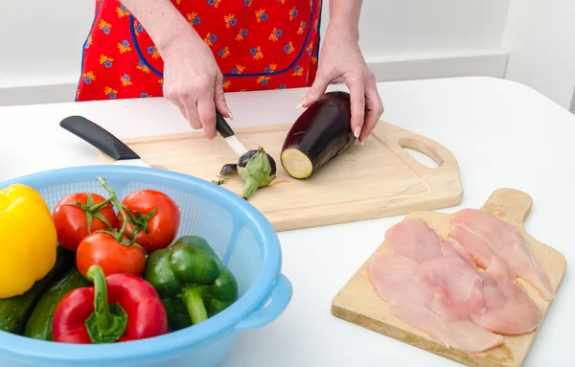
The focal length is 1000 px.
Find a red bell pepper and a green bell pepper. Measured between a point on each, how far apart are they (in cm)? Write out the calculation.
Red bell pepper: pixel (109, 310), depth ≈ 79.5 cm
Green bell pepper: pixel (191, 281), depth ≈ 84.6 cm
Gap across the image ≈ 6.3 cm
Depth gap = 84.6 - 79.5 = 5.1 cm
Straight-line distance = √(gap across the image² + depth gap²) = √(6.3² + 5.1²) = 8.1 cm
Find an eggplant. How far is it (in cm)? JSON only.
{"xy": [318, 135], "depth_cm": 122.5}
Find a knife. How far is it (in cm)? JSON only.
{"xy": [103, 141], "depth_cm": 121.3}
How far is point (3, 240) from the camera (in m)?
0.836
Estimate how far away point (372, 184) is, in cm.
120.7
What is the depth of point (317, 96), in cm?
132.4
